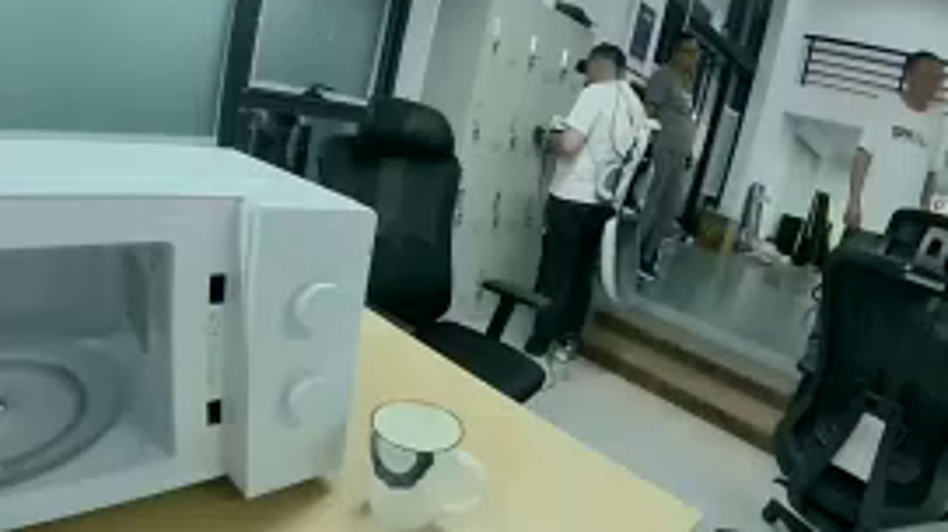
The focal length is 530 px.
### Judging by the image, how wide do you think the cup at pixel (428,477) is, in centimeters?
8.2 cm

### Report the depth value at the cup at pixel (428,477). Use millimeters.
382 mm

